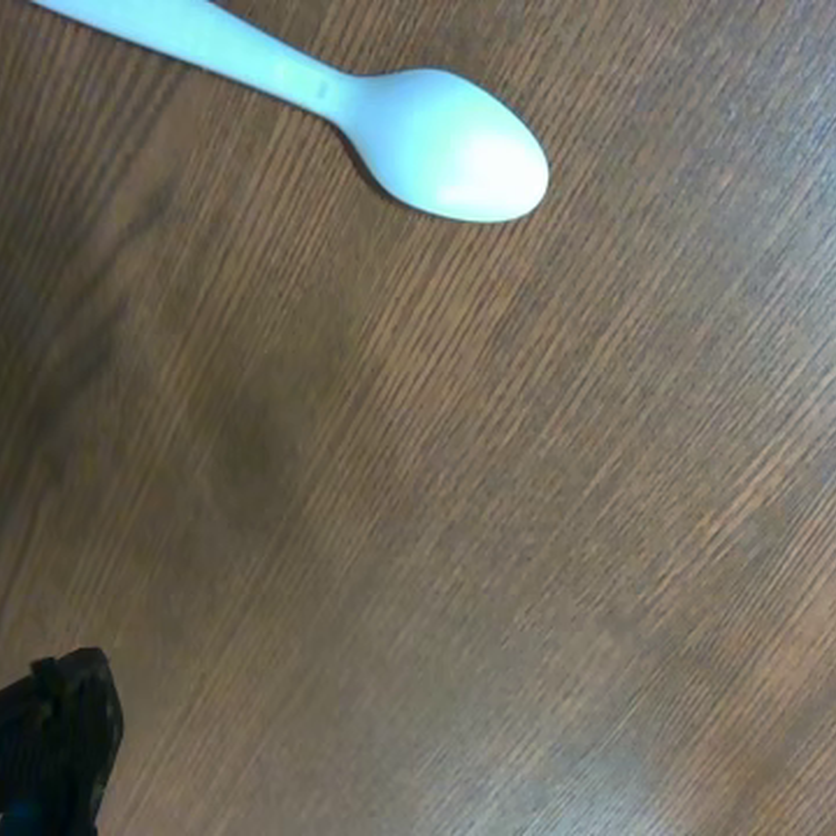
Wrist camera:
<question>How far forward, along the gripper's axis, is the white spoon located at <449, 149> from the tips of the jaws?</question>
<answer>It's 12.9 centimetres.</answer>
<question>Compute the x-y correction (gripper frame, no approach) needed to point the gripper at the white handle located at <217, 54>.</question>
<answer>The gripper should go 7.0 centimetres left and 7.6 centimetres up.</answer>
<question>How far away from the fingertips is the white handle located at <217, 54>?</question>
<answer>Looks like 17.7 centimetres.</answer>
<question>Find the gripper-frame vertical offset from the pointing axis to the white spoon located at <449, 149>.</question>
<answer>The gripper's vertical error to the white spoon located at <449, 149>, expressed in its own frame, is 5.3 centimetres up.</answer>
